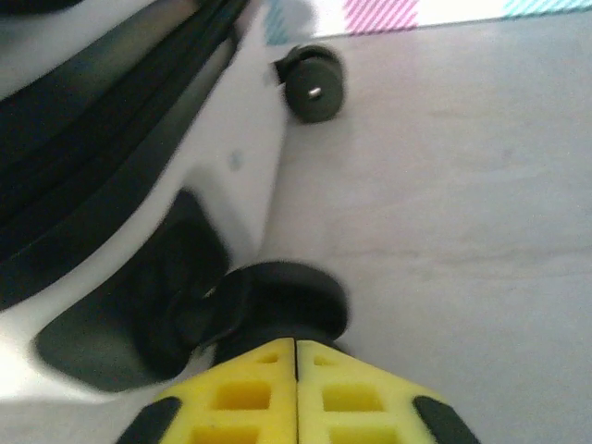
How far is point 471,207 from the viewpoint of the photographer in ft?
0.753

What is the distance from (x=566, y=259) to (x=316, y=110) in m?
0.222

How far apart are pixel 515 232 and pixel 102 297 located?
0.699ft

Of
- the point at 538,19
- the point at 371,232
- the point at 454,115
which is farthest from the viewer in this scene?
the point at 538,19

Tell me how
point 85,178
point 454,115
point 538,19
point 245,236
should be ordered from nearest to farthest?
point 85,178 → point 245,236 → point 454,115 → point 538,19

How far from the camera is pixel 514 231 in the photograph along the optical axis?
0.210m

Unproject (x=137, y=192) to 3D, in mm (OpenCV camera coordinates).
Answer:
(-49, -10, 115)

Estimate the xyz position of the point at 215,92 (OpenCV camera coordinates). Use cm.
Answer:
(-3.5, -6.0, 16.6)

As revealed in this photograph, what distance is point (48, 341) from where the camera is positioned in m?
0.115

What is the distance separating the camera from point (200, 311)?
0.146 m

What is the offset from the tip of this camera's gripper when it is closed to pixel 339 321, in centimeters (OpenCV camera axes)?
(1.9, 0.7, 6.4)

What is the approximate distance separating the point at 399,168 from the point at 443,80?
0.133 m

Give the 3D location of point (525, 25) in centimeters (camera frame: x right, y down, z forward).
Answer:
(24.3, -20.5, 37.3)

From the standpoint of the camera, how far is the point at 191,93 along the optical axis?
144 millimetres

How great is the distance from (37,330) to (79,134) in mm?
61

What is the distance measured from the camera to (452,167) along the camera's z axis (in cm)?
25.8

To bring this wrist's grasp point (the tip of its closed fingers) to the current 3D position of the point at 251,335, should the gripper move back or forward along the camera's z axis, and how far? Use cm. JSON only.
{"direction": "forward", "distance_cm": 4.7}

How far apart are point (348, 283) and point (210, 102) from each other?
124 mm

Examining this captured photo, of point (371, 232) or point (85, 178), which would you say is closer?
point (85, 178)

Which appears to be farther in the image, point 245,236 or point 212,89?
point 245,236

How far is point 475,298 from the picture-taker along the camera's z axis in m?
0.188

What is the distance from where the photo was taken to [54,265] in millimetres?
97

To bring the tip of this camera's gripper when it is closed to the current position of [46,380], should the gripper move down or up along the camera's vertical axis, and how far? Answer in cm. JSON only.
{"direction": "down", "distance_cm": 2.2}

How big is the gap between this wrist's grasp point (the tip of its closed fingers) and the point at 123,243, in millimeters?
64

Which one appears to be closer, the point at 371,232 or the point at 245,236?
the point at 245,236

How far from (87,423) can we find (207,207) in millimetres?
137

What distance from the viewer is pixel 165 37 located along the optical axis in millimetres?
147
